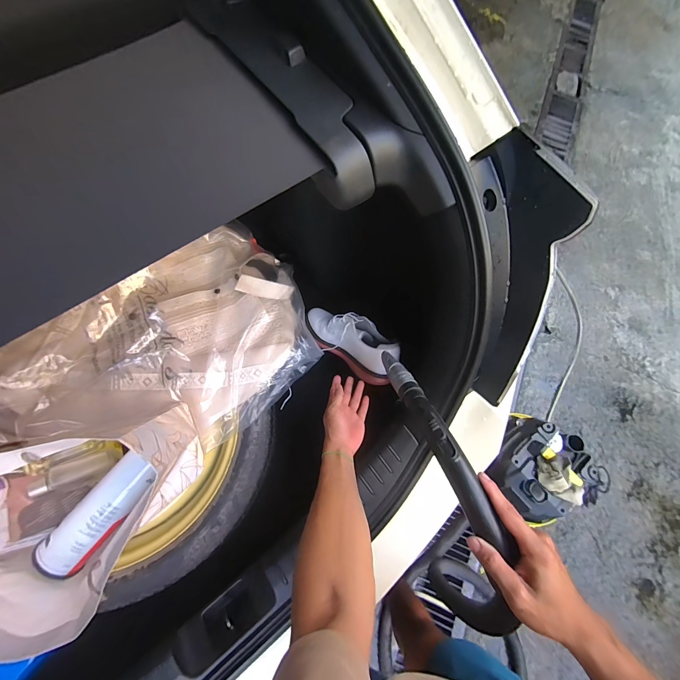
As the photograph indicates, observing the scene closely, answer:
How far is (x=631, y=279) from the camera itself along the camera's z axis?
1551mm

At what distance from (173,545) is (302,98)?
74.5 cm

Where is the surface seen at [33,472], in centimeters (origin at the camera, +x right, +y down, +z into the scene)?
(-51.5, 22.3, 51.5)

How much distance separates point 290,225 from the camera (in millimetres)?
776

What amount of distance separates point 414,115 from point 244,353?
19.98 inches

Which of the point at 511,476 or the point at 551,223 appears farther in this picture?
the point at 511,476

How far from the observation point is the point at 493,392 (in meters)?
0.539

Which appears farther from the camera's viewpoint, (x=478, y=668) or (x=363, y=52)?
(x=478, y=668)

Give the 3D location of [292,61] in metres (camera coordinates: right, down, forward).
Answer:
(-0.061, -0.358, 0.394)

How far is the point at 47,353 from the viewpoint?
59.0 centimetres

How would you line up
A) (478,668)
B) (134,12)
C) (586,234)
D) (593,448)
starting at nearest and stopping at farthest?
(134,12)
(478,668)
(593,448)
(586,234)

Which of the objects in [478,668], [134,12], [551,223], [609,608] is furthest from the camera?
[609,608]

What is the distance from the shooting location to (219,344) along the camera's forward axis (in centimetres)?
66.4

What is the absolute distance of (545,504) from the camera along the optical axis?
78.4 cm

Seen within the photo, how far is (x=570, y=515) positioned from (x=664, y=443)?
517mm

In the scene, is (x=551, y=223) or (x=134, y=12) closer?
(x=551, y=223)

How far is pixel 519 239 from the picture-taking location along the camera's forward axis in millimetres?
418

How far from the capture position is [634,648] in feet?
3.376

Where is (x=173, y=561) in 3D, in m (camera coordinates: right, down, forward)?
(-0.303, 0.402, 0.556)

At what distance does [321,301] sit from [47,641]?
72.8 centimetres

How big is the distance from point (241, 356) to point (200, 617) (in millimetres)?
452

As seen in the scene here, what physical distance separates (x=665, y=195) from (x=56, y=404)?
2.881 m

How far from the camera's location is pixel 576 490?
2.511 feet
